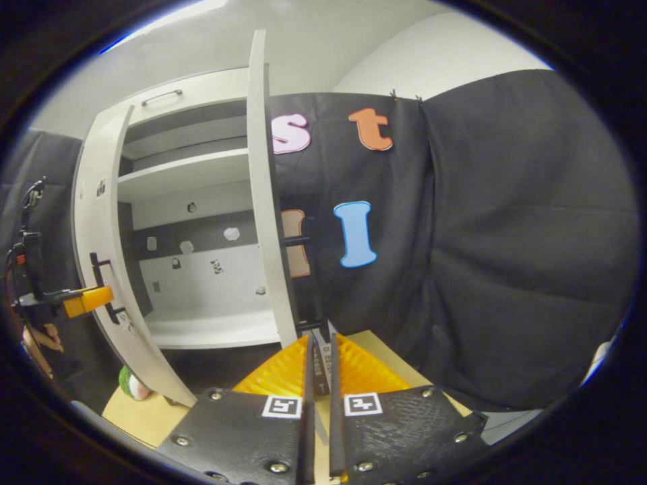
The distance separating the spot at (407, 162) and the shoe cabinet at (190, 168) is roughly 80 centimetres.
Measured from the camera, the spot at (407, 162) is 81 centimetres away.
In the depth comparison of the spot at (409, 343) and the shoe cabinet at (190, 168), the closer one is the shoe cabinet at (190, 168).
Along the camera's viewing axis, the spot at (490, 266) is 59 centimetres out.
